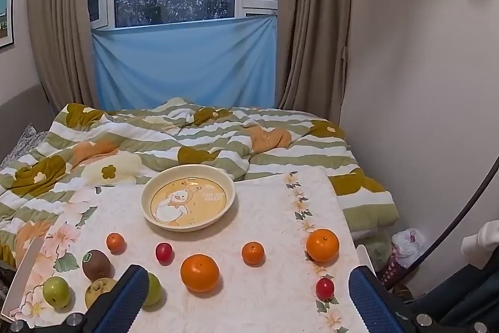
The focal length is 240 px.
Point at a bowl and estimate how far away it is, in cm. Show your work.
Position in the image: (187, 197)
Opposite edges: (141, 202), (235, 193)
Span in pixels = sqrt((235 - 141)^2 + (202 - 193)^2) = 94 px
Real span ≈ 19.8 cm
Depth = focal length * real span / span in pixels = 240 * 19.8 / 94 = 50.6 cm
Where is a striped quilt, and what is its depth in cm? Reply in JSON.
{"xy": [90, 148], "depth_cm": 91.8}
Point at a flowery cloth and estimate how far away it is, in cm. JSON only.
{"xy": [265, 322], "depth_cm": 31.4}
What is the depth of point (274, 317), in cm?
32.0
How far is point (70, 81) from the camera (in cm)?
115.0
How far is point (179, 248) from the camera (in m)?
0.411
